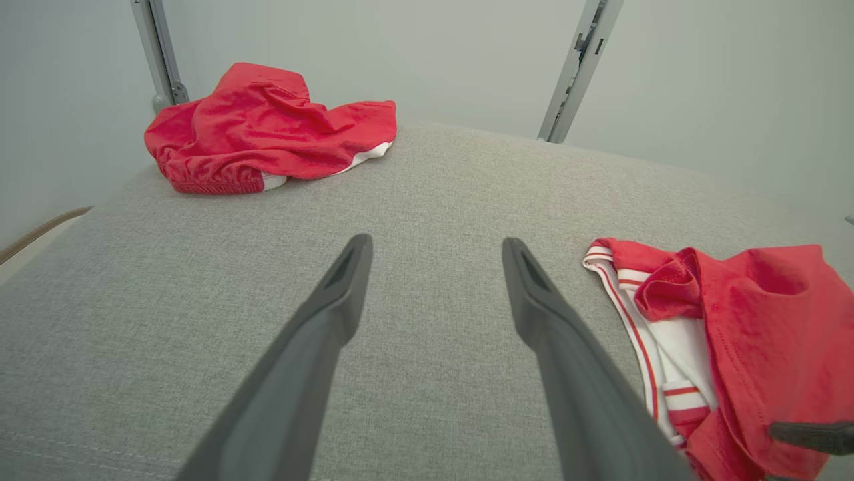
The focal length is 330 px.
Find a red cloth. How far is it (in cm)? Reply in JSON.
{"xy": [229, 137], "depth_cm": 30.1}
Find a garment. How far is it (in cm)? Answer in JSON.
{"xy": [739, 321], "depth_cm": 22.2}
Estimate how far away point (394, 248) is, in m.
0.268
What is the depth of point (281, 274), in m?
0.236
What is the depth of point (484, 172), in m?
0.383
